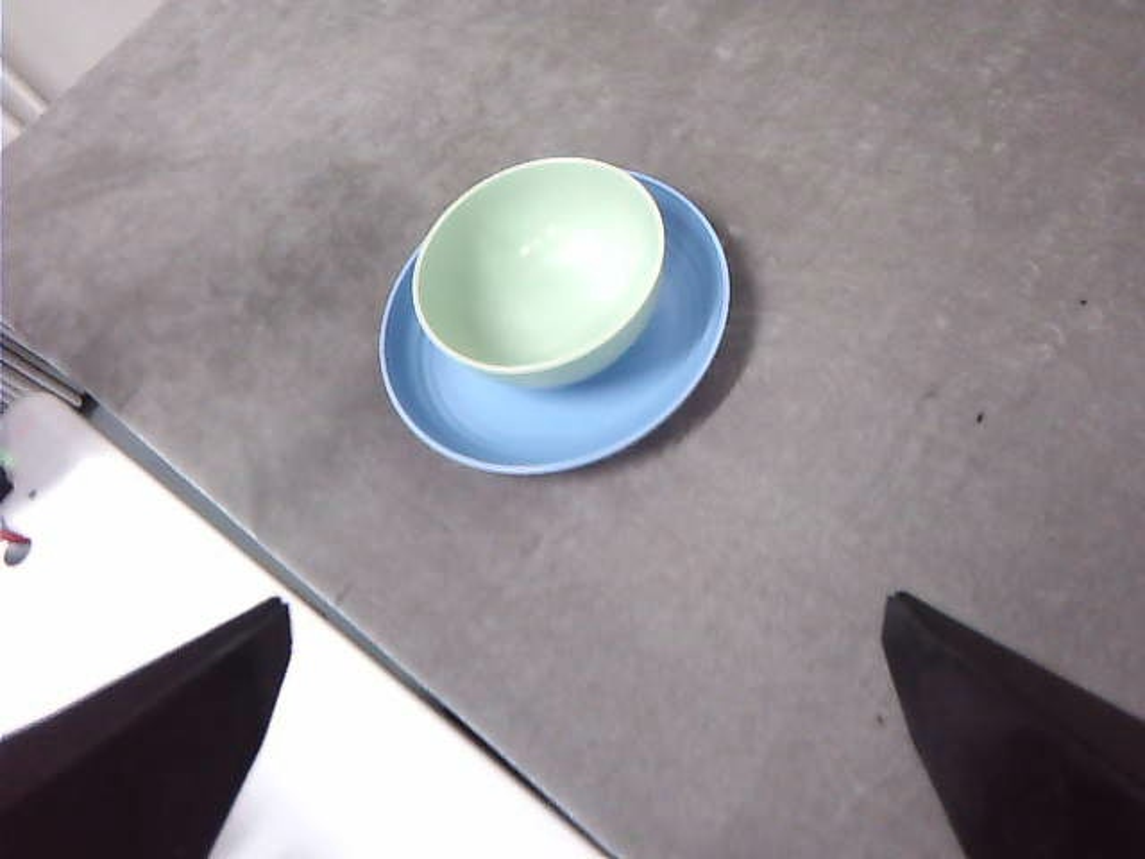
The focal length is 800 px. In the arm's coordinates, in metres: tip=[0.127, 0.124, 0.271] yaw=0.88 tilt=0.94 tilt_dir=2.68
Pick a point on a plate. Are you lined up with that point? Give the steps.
Plate: at (491, 425)
Spot straight below the gripper: (763, 801)
Error right in the image ≈ -0.123 m
Error up in the image ≈ 0.186 m
Image right, in the arm's axes = (cos(yaw), sin(yaw)) = (cos(0.88), sin(0.88)) = (0.637, 0.771)
Image up, in the arm's axes = (-sin(yaw), cos(yaw)) = (-0.771, 0.637)
Move = error right · image right + error up · image up = -0.123 · (0.637, 0.771) + 0.186 · (-0.771, 0.637) = (-0.222, 0.024) m
New position = tip + move = (0.127, 0.124) + (-0.222, 0.024) = (-0.095, 0.148) m
Distance to move = √((-0.222)² + 0.024²) = 0.223 m
Lined up (within 0.02 m)? 0.223 ≥ 0.02, so no
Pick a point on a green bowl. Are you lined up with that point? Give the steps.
Green bowl: at (539, 267)
Spot straight below the gripper: (763, 801)
Error right in the image ≈ -0.094 m
Error up in the image ≈ 0.280 m
Image right, in the arm's axes = (cos(yaw), sin(yaw)) = (cos(0.88), sin(0.88)) = (0.637, 0.771)
Image up, in the arm's axes = (-sin(yaw), cos(yaw)) = (-0.771, 0.637)
Move = error right · image right + error up · image up = -0.094 · (0.637, 0.771) + 0.280 · (-0.771, 0.637) = (-0.276, 0.106) m
New position = tip + move = (0.127, 0.124) + (-0.276, 0.106) = (-0.149, 0.230) m
Distance to move = √((-0.276)² + 0.106²) = 0.296 m
Lined up (within 0.02 m)? 0.296 ≥ 0.02, so no
